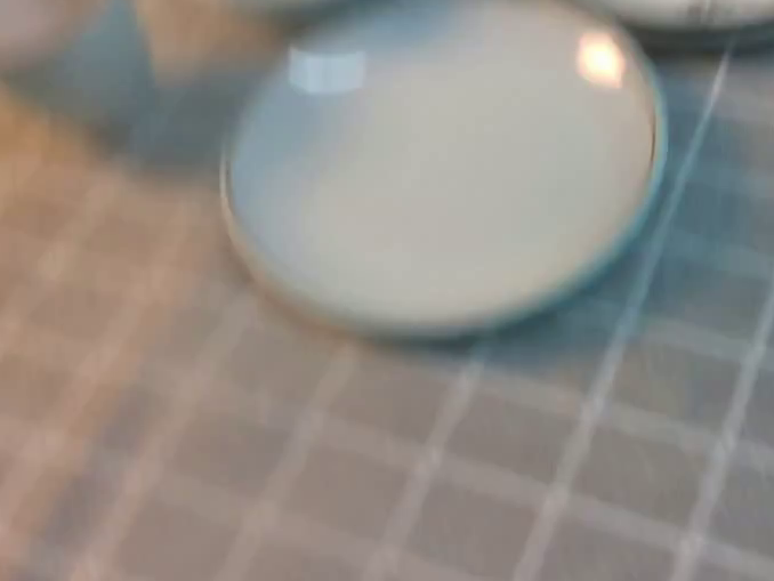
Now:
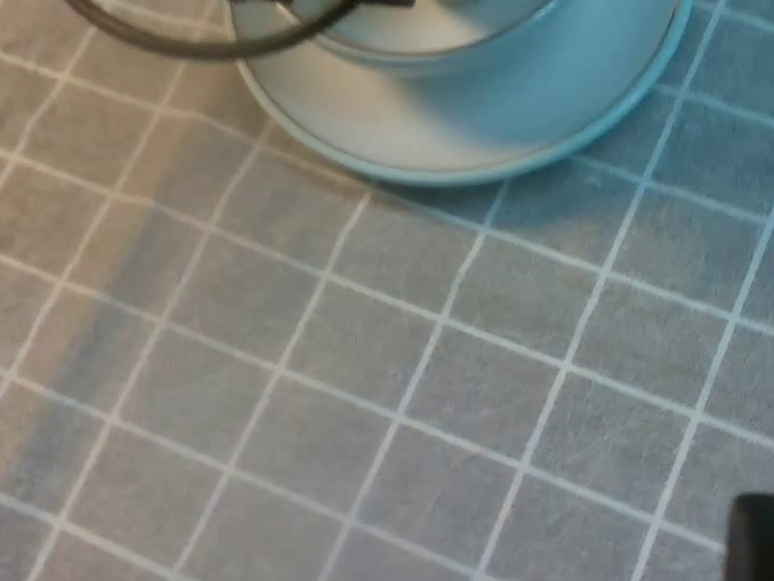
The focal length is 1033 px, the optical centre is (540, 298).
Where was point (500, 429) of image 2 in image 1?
[486, 559]
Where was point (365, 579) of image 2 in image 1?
out of view
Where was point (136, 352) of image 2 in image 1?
[116, 503]
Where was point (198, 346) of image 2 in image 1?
[179, 494]
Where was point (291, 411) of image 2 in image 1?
[272, 557]
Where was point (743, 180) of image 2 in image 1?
[724, 310]
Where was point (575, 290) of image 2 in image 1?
[562, 422]
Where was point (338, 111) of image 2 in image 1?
[326, 259]
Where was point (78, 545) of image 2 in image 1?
out of view
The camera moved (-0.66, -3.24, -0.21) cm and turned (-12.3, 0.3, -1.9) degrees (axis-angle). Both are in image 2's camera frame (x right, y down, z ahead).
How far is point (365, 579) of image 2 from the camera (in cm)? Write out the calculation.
Match in image 1: out of view, so can't triangulate
Depth by eye ≈ 34.8 cm
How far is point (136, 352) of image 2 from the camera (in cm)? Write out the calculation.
Match in image 1: (116, 503)
Lens distortion: small
Without the rotation = (116, 503) rotated by (12.3, -0.3, 1.9) degrees = (114, 265)
Shift in y = 265 - 352 = -87 px
Pixels from centre = 265 - 298 = -33 px
Depth = (focal length · move down - pixels from centre · move ahead) / shift = (1033 · (-3.24) - (-33) · (-0.21)) / (-87) = (-3346.92 - 6.93) / (-87) = -3353.85 / (-87) = 38.5 cm
